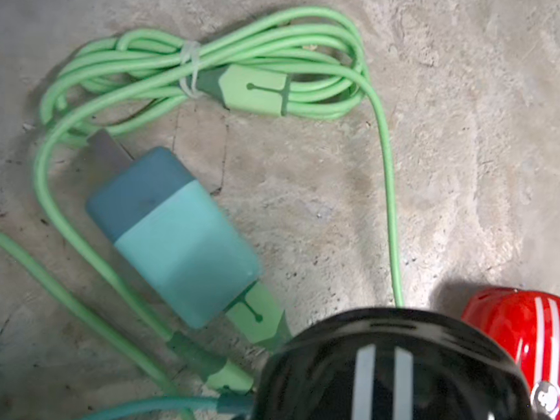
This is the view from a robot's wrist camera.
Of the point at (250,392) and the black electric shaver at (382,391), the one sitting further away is the point at (250,392).
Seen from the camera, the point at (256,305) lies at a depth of 15.3 cm.
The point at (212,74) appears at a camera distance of 16.0 cm.
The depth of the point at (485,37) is 18.2 cm.
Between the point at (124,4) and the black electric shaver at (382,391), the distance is 16.0 cm.
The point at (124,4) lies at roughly 17.6 cm from the camera.
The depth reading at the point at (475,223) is 17.6 cm.
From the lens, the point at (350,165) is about 17.5 cm away.
